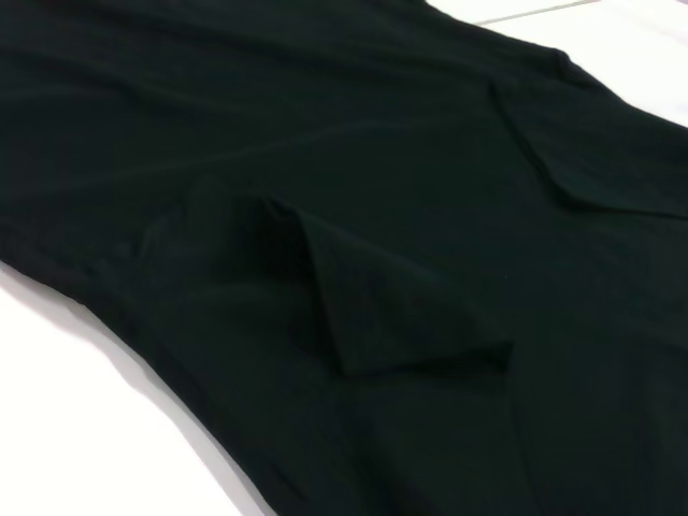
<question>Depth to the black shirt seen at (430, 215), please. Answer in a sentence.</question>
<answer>The distance from the camera to the black shirt seen at (430, 215) is 39.1 centimeters.</answer>
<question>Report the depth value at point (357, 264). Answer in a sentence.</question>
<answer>From the look of it, point (357, 264) is 32.3 centimeters from the camera.</answer>
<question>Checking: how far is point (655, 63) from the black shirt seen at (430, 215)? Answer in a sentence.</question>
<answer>The distance of point (655, 63) from the black shirt seen at (430, 215) is about 40.6 centimeters.</answer>
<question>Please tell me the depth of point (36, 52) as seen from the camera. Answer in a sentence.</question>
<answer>In this image, the depth of point (36, 52) is roughly 45.5 centimeters.</answer>
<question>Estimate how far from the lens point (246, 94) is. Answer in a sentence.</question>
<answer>From the viewpoint of this photo, point (246, 94) is 46.7 centimeters away.</answer>
